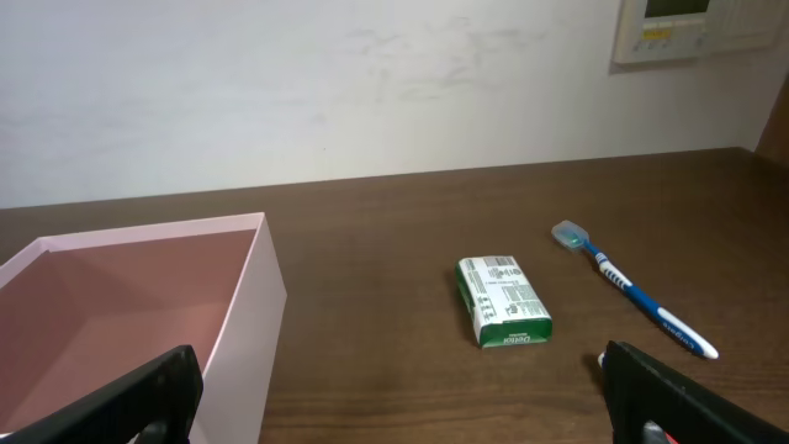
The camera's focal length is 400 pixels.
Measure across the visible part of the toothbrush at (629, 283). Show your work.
Actual span ≈ 18.6 cm
Opposite edges: (558, 224), (716, 357)
Span in pixels = √((716 - 558)² + (357 - 224)²) = 207 px
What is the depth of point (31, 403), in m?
0.303
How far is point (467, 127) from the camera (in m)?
0.603
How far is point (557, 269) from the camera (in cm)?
39.3
